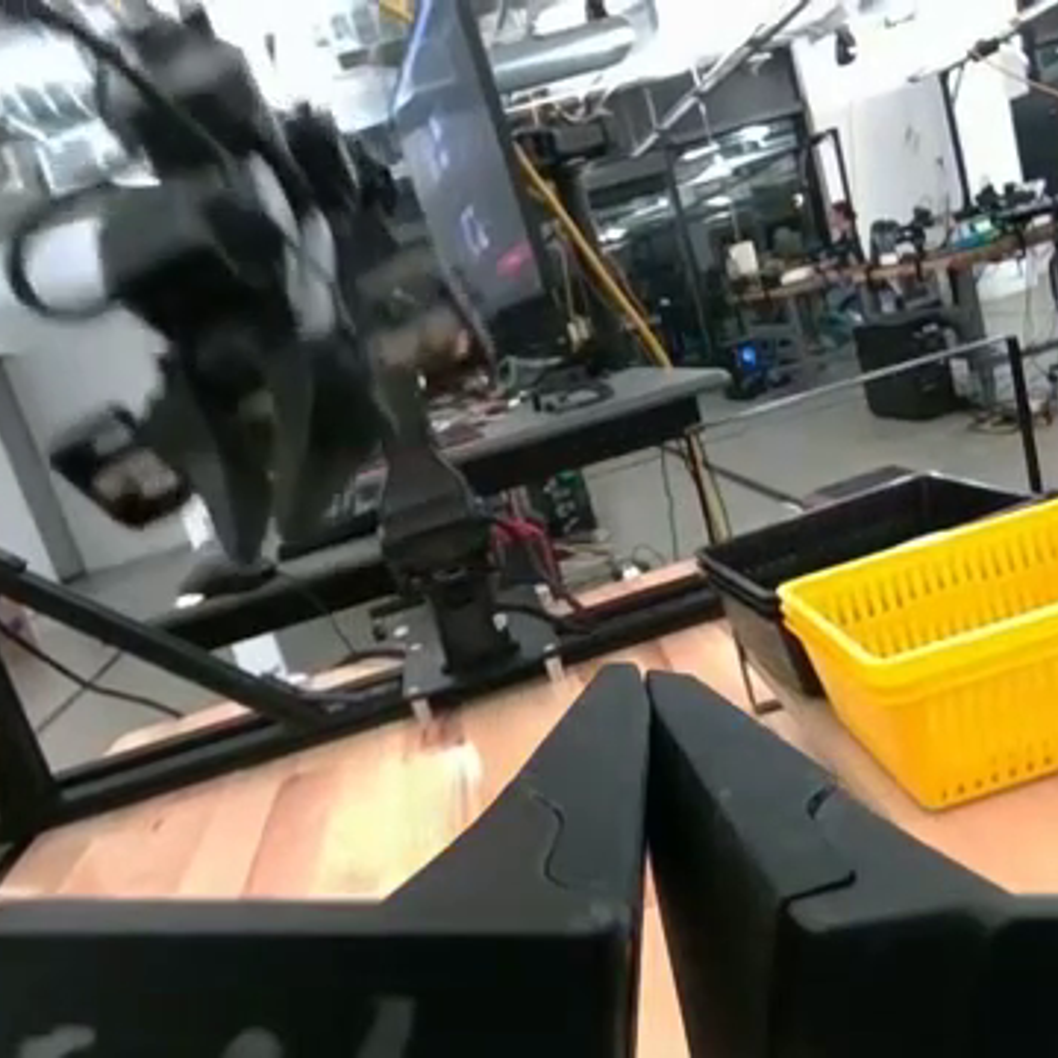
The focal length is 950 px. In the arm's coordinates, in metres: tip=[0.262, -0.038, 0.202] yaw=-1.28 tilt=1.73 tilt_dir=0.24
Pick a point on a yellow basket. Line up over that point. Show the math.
Yellow basket: at (1033, 665)
Where the gripper would land: below the picture
Offset right in the picture ≈ 0.153 m
Offset up in the picture ≈ 0.261 m
Picture right, in the arm's axes = (cos(yaw), sin(yaw)) = (cos(-1.28), sin(-1.28)) = (0.287, -0.958)
Picture up, in the arm's axes = (-sin(yaw), cos(yaw)) = (0.958, 0.287)
Move = offset right × picture right + offset up × picture up = 0.153 × (0.287, -0.958) + 0.261 × (0.958, 0.287) = (0.294, -0.072) m
New position = tip + move = (0.262, -0.038) + (0.294, -0.072) = (0.556, -0.110) m
Distance to move = √(0.294² + (-0.072)²) = 0.303 m
Lined up before moving (within 0.02 m)? 0.303 ≥ 0.02, so no
